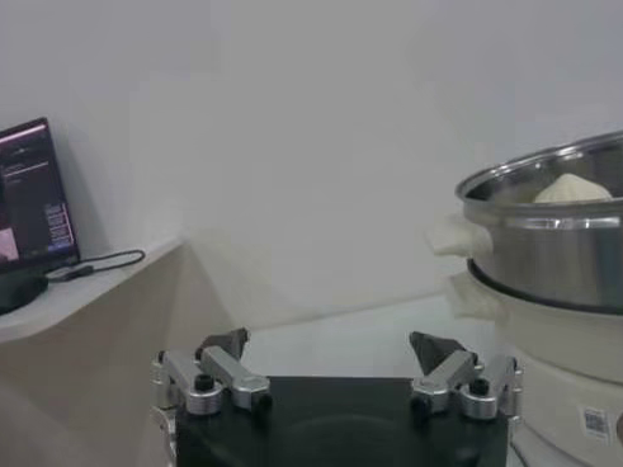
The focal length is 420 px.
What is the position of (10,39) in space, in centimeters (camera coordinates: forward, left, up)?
(71.2, 51.6, 33.1)

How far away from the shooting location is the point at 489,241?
311mm

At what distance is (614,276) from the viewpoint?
0.240m

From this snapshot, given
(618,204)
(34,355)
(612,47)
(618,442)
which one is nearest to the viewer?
(618,204)

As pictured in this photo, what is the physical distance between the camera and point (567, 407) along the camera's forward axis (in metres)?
0.305

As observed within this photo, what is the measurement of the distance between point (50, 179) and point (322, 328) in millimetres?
536

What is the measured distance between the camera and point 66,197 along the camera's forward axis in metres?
0.727

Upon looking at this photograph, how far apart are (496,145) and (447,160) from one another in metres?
0.077

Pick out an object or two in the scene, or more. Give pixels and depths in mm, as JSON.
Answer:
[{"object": "baozi", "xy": [572, 188], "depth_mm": 396}, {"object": "steamer", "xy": [617, 240], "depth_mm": 233}]

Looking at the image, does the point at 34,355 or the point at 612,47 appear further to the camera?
the point at 34,355

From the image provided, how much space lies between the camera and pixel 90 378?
2.773ft

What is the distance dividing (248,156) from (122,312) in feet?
1.285

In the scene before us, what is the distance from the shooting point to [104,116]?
2.354 ft

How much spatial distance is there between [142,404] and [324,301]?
443 millimetres

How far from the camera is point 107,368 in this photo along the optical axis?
2.735ft

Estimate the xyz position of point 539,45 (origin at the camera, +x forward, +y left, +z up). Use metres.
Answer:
(0.601, -0.332, 0.274)

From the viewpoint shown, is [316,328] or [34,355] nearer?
[316,328]

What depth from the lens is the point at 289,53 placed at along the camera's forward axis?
2.148 feet
